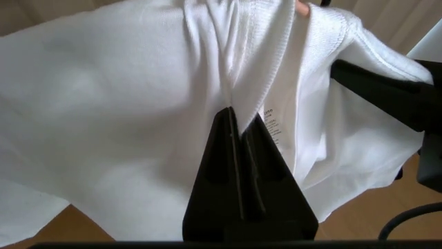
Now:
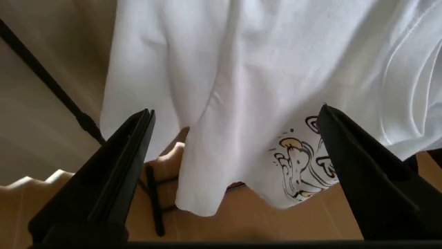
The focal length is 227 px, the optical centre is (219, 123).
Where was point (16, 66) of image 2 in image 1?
out of view
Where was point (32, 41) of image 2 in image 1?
out of view
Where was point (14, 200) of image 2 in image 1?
out of view
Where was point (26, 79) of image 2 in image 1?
out of view
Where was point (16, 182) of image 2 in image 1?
out of view
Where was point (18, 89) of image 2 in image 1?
out of view
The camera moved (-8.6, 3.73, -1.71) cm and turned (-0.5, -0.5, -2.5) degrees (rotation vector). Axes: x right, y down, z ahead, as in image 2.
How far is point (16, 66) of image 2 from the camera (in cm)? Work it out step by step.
Same point in image 1: out of view, so can't triangulate
Estimated depth ≈ 70.0 cm
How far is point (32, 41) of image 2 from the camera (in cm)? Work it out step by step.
Same point in image 1: out of view, so can't triangulate
Estimated depth ≈ 65.3 cm
